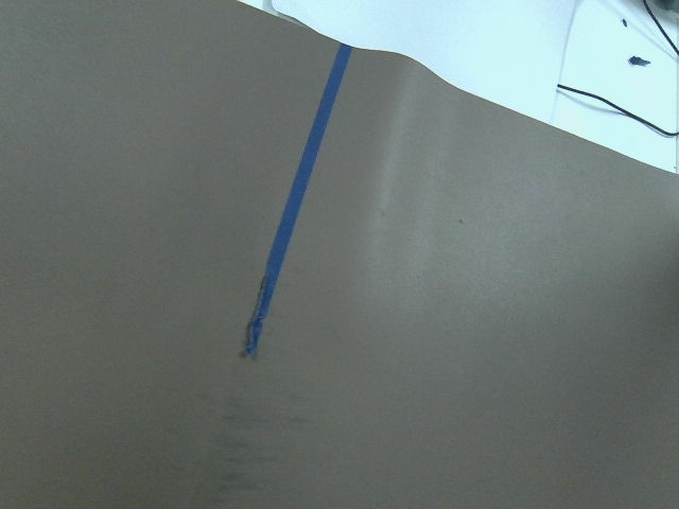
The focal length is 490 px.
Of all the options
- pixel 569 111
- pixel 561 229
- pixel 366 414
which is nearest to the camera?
pixel 366 414

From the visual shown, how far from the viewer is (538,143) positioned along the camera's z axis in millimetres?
407

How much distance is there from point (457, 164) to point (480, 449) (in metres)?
0.206

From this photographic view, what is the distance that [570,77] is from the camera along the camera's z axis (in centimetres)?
58.5

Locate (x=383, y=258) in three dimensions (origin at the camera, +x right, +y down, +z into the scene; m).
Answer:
(0.030, 0.001, 0.345)

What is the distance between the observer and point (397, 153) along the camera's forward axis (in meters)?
0.374

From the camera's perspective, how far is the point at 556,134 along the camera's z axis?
41.5 cm

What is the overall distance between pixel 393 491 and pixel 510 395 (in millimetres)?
103

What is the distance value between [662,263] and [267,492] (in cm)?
34.8

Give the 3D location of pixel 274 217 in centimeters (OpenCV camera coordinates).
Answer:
(-4.5, -2.7, 33.6)

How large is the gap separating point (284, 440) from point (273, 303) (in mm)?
83

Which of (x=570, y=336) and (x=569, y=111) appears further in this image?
(x=569, y=111)

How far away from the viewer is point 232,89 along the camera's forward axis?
0.361m

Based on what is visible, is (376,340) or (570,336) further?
(570,336)

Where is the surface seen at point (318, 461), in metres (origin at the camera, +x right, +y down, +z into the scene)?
(-0.013, 0.122, 0.294)

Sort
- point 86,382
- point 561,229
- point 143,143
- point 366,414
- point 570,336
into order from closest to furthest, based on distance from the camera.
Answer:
point 86,382, point 366,414, point 143,143, point 570,336, point 561,229

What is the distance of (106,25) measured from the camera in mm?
355

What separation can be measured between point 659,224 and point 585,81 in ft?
0.853

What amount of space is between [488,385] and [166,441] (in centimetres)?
20.6

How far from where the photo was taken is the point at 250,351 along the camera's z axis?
305 mm

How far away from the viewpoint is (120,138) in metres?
0.330

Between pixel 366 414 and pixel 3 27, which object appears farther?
pixel 3 27

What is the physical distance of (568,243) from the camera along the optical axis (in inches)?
15.07
